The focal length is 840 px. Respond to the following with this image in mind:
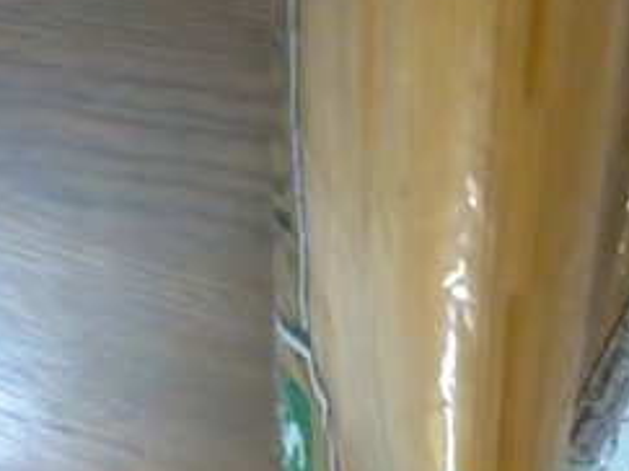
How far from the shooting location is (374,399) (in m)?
0.079

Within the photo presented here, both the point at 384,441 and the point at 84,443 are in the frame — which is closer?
the point at 384,441

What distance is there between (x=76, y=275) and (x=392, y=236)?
0.490 ft

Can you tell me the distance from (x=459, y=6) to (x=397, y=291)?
0.083 ft

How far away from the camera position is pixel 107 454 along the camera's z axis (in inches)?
8.80

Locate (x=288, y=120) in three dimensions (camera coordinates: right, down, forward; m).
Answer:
(-0.005, -0.024, 0.179)

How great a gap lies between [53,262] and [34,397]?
0.124 ft

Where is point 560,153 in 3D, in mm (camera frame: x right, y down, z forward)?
(21, -7, 69)

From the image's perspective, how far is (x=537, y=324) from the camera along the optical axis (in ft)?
0.230

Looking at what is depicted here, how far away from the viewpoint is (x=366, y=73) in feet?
0.261

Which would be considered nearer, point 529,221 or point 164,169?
point 529,221

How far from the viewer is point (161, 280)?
20.4 cm

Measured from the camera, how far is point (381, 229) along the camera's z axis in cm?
7.8

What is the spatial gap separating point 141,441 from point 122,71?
0.091 metres

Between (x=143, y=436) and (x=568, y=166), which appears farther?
(x=143, y=436)

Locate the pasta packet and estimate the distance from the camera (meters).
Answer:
[477,208], 0.071 meters

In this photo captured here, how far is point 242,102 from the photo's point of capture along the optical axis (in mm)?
186

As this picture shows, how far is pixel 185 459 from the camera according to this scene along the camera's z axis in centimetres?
21.6
